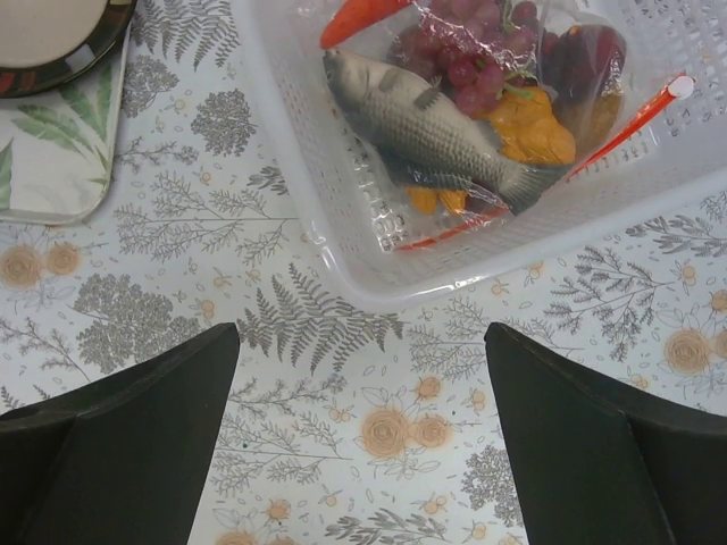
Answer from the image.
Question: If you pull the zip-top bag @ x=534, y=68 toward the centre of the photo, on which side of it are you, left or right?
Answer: Left

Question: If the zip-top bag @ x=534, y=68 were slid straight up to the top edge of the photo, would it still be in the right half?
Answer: Yes

